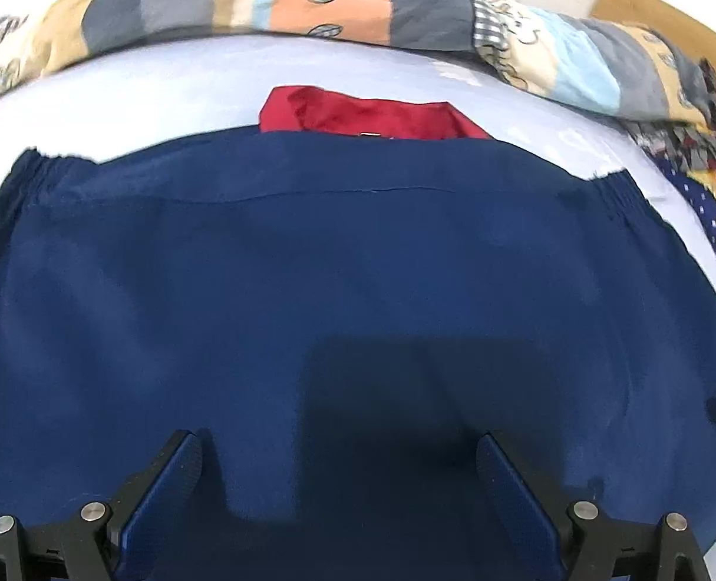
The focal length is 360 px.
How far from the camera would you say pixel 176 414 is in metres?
0.112

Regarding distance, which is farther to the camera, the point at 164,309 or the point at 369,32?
the point at 369,32

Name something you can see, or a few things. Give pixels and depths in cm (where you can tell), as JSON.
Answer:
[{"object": "red garment", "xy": [373, 116], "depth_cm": 26.9}, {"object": "large navy blue garment", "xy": [320, 304], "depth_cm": 15.0}, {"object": "wooden board", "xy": [709, 45]}]

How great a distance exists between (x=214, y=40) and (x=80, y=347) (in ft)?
1.745

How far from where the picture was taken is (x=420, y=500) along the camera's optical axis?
0.111 metres

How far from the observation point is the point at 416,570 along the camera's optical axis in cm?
9.5

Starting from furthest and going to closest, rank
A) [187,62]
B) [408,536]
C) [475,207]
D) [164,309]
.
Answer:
[187,62]
[475,207]
[164,309]
[408,536]

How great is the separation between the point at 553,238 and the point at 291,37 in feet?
1.595

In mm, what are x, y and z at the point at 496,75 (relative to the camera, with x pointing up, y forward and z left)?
(364, 496, -231)

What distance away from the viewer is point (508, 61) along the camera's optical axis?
45.6 cm

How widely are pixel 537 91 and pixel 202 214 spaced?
576mm

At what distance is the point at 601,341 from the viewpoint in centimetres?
16.8

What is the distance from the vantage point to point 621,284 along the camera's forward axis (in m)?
0.201

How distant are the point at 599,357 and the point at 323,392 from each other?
146 mm

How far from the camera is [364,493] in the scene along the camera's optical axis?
0.109 m

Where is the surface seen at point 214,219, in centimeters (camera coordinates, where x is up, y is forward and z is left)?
(3.7, 17.2, 7.2)

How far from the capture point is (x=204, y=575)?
0.082m

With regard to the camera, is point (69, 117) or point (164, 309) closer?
point (164, 309)
